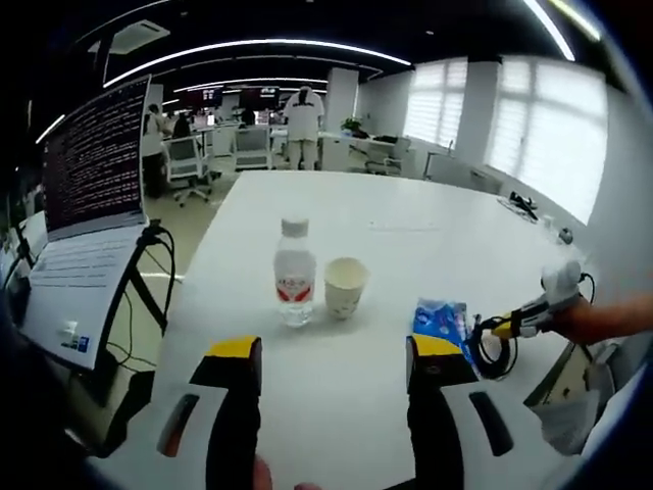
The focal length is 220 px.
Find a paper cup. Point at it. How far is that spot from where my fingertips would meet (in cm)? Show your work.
Where the fingertips would meet: pixel (329, 327), depth ~ 12.4 cm
Paper cup: pixel (345, 287), depth ~ 29.4 cm
Forward = object depth - fingertip depth = 29.4 - 12.4 = 17.0 cm
Right of the fingertips ~ 1.9 cm
Down from the fingertips ~ 0.9 cm
Straight-line distance = sqrt(forward**2 + right**2 + down**2) = sqrt(17.0**2 + 1.9**2 + 0.9**2) = 17.1 cm
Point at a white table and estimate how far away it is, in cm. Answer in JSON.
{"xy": [429, 219], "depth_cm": 73.3}
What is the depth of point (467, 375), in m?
0.066
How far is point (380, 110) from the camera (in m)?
5.178
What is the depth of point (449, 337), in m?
0.280
